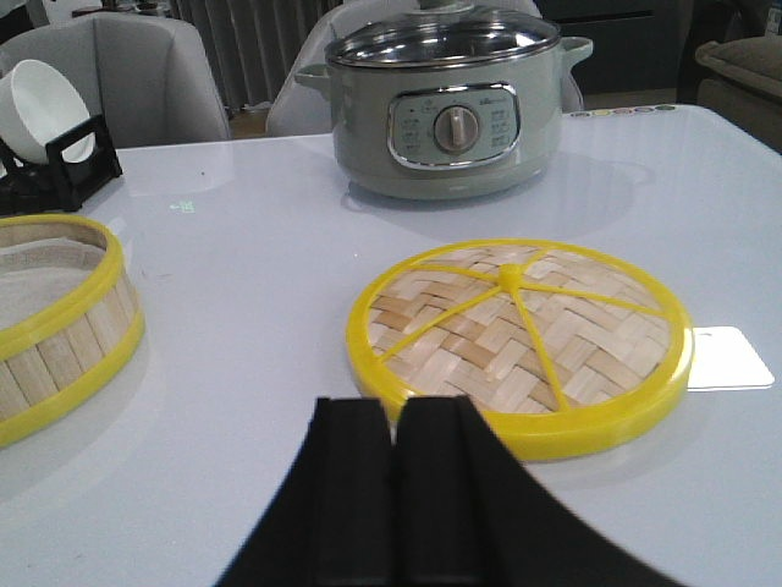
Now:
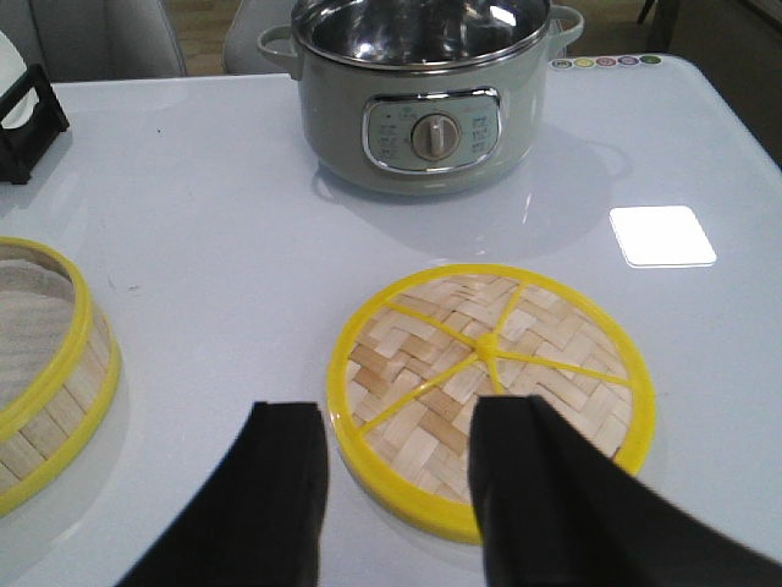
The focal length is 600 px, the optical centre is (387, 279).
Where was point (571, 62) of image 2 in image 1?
[589, 113]
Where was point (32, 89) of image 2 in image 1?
[92, 134]
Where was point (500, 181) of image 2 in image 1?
[523, 192]
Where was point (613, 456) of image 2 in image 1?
[653, 370]
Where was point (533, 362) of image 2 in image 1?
[560, 293]
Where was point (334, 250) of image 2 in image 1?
[360, 244]
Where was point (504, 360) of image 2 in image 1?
[528, 291]
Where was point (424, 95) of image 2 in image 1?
[445, 89]
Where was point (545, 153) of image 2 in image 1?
[567, 171]
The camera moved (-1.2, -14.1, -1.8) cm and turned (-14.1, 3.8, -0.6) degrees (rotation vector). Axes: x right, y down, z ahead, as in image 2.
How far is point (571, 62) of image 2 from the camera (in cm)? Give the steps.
Match in image 1: (589, 113)
Lens distortion: small
Without the rotation = (589, 113) rotated by (14.1, -3.8, 0.6) degrees = (567, -53)
Parallax in y = -53 - 62 = -115 px
Pixels from centre = -53 - 279 = -332 px
Depth = (focal length * move down - pixels from centre * move ahead) / parallax = (600 * (-14.1) - (-332) * (-1.8)) / (-115) = (-8460 - 597.6) / (-115) = -9057.6 / (-115) = 78.8 cm
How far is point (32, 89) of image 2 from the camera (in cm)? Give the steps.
Match in image 1: (92, 134)
Lens distortion: small
Without the rotation = (92, 134) rotated by (14.1, -3.8, 0.6) degrees = (10, -49)
Parallax in y = -49 - 89 = -138 px
Pixels from centre = -49 - 279 = -328 px
Depth = (focal length * move down - pixels from centre * move ahead) / parallax = (600 * (-14.1) - (-328) * (-1.8)) / (-138) = (-8460 - 590.4) / (-138) = -9050.4 / (-138) = 65.6 cm
